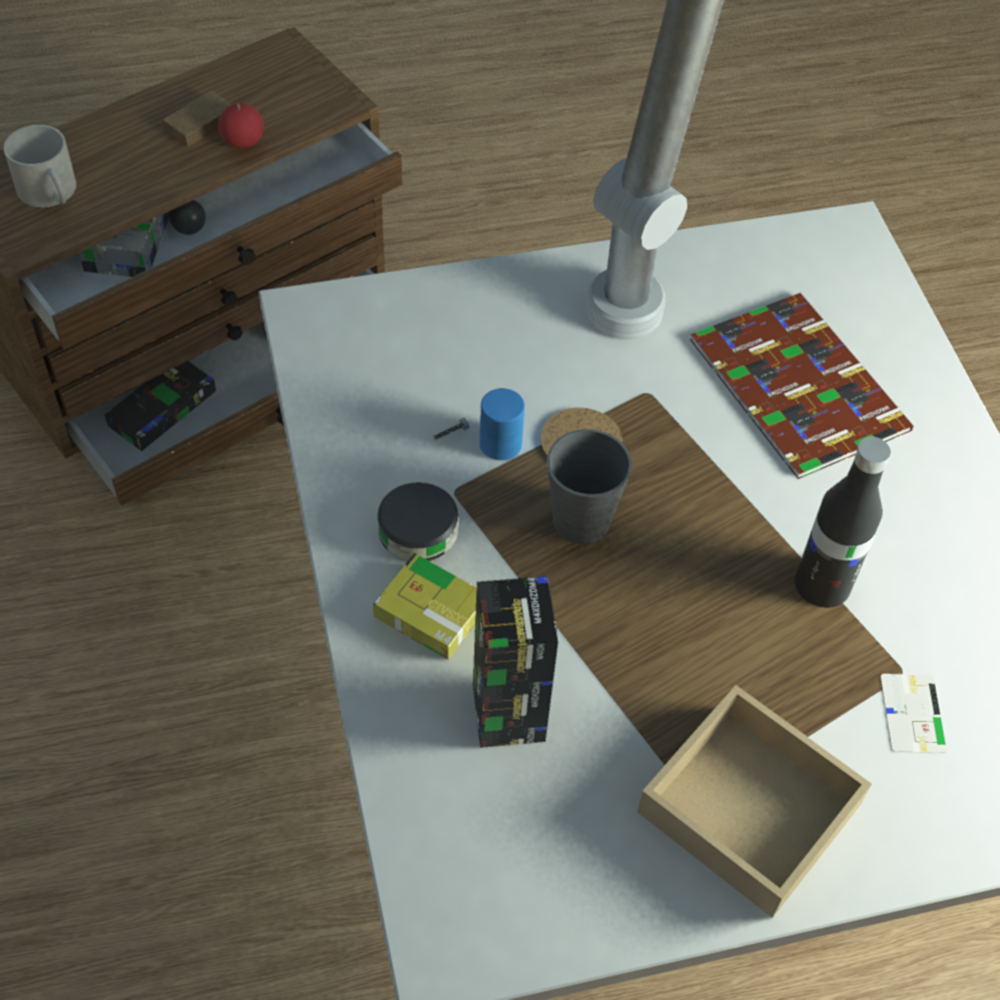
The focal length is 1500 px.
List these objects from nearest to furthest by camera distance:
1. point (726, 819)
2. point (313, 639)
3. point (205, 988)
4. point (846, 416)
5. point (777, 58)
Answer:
point (726, 819)
point (846, 416)
point (205, 988)
point (313, 639)
point (777, 58)

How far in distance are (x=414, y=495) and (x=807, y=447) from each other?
1.462 ft

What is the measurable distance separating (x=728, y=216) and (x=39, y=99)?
4.663 feet

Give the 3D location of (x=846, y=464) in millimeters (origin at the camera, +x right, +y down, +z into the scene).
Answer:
(387, -40, 1677)

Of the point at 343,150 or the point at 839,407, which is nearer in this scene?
the point at 839,407

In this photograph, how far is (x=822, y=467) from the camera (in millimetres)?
1672

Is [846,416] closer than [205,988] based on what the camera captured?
Yes

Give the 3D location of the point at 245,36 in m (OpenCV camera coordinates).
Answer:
(-0.545, -0.992, 3.215)

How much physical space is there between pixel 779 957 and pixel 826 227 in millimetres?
997

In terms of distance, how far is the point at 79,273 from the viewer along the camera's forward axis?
7.580ft

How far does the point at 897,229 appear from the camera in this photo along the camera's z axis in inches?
115.60

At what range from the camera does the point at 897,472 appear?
5.489ft

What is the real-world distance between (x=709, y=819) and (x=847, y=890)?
14.0cm

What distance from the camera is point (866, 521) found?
1447mm

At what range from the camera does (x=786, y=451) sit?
1672 mm

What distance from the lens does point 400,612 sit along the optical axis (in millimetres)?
1515

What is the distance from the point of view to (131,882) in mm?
2115
